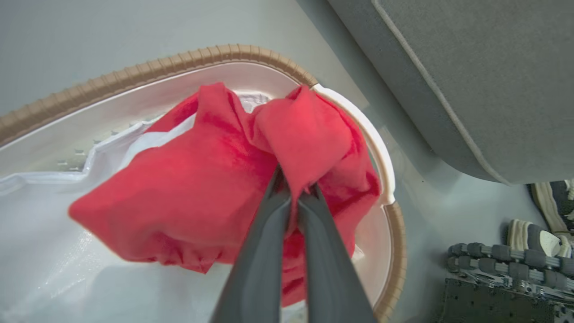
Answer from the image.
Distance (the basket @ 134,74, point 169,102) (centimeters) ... 3.7
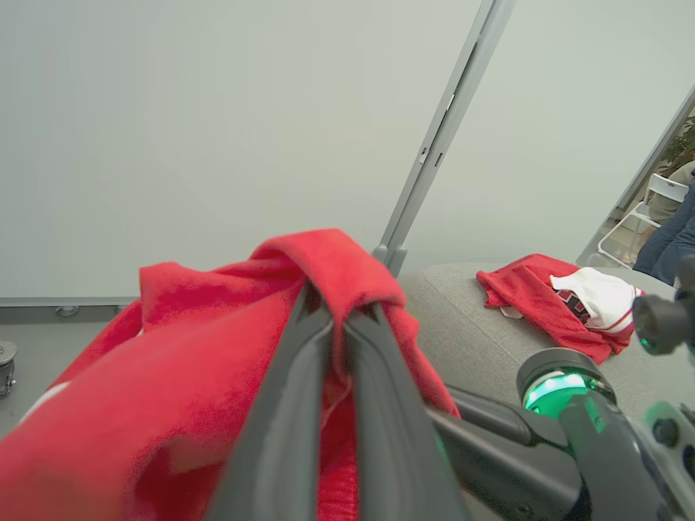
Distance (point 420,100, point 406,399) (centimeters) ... 76.6
